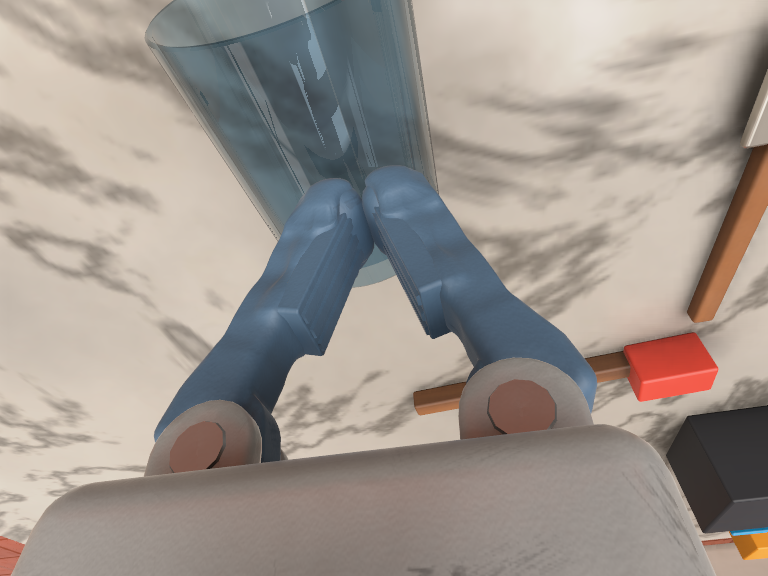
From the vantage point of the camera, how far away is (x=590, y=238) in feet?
0.786

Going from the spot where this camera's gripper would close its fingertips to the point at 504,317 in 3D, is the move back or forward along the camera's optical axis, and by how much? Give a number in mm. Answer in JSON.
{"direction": "back", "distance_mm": 43}

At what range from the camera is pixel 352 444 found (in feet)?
1.311

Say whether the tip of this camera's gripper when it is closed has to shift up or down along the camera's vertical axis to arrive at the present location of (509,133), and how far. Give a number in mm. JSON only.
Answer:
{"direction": "up", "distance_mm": 44}

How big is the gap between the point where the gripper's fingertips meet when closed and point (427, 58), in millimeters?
84

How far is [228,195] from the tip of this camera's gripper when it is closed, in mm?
115

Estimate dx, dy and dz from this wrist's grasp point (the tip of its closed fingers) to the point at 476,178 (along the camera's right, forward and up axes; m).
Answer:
(0.046, 0.089, 0.028)

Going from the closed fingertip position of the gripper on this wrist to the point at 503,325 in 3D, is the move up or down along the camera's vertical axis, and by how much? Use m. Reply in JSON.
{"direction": "down", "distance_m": 0.028}

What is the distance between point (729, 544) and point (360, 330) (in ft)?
16.807

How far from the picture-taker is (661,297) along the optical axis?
27.5 cm

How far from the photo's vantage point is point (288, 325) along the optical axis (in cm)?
9.4

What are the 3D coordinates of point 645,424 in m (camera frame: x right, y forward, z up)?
(0.224, 0.394, -0.117)

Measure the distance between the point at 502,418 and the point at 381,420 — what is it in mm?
320

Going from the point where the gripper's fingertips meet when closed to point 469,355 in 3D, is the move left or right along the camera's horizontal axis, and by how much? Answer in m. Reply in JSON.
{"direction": "right", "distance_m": 0.020}

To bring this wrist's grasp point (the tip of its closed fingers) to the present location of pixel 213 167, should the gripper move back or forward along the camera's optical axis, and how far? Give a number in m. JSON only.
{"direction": "forward", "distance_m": 0.080}

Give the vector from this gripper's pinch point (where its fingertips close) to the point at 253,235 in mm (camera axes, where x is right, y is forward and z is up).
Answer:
(-61, 108, 4)

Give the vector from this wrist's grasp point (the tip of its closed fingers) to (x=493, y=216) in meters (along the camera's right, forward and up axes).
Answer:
(0.058, 0.105, 0.013)

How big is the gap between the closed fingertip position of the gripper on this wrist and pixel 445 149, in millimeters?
92

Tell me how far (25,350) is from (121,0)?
233 mm

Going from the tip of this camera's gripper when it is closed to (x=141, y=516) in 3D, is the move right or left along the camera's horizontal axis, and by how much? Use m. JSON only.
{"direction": "left", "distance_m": 0.023}
